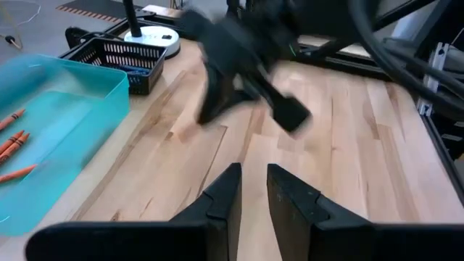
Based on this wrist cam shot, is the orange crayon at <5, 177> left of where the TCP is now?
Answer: Yes.
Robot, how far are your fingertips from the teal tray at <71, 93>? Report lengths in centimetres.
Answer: 44.4
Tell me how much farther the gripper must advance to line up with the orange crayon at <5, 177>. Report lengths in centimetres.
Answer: 15.8
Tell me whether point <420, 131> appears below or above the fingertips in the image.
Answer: Above.
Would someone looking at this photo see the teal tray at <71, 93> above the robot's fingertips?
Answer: Yes.
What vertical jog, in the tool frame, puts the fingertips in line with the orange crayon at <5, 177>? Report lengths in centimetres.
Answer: down 9.7
